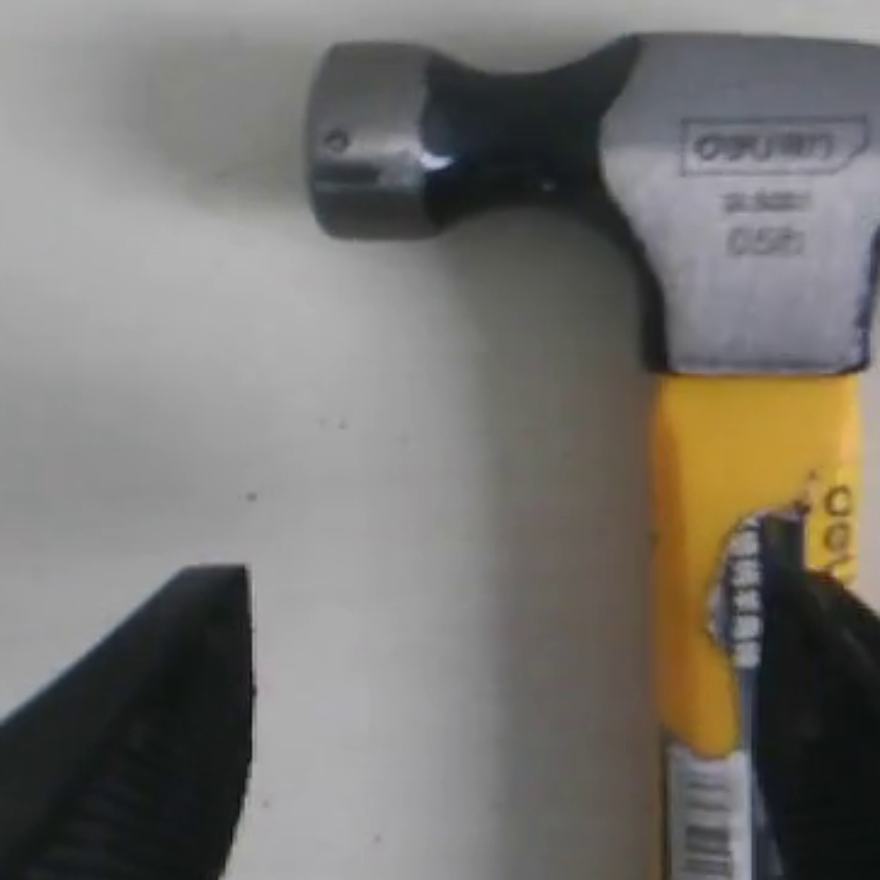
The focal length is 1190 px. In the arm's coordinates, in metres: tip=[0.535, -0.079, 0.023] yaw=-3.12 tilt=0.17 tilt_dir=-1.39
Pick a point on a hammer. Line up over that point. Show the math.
Hammer: at (747, 166)
Going straight down, the gripper lands at: (525, 519)
Error right in the image ≈ 0.023 m
Error up in the image ≈ 0.049 m
Image right, in the arm's axes = (cos(yaw), sin(yaw)) = (cos(-3.12), sin(-3.12)) = (-1.000, -0.022)
Image up, in the arm's axes = (-sin(yaw), cos(yaw)) = (0.022, -1.000)
Move = error right * image right + error up * image up = 0.023 * (-1.000, -0.022) + 0.049 * (0.022, -1.000) = (-0.022, -0.050) m
Goal = tip + move = (0.535, -0.079) + (-0.022, -0.050) = (0.513, -0.129) m
Distance to move = sqrt((-0.022)^2 + (-0.050)^2) = 0.055 m
Lined up before moving (within 0.02 m)? 0.055 >= 0.02, so no
